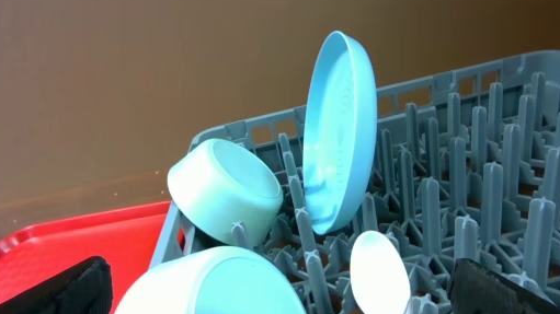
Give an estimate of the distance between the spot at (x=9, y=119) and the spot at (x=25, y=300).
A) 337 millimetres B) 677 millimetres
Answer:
B
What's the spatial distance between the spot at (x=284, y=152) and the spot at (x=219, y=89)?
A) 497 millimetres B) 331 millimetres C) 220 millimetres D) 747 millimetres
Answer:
C
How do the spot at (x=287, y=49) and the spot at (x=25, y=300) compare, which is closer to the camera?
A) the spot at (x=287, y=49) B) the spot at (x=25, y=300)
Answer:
B
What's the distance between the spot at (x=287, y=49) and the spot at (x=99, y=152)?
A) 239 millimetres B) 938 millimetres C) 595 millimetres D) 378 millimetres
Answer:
D
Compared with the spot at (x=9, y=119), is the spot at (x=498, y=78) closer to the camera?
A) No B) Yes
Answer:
B
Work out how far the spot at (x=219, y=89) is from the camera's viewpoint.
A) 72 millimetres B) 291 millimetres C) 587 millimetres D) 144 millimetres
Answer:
C
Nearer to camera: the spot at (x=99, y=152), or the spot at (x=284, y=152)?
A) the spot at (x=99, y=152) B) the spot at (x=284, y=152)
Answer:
B
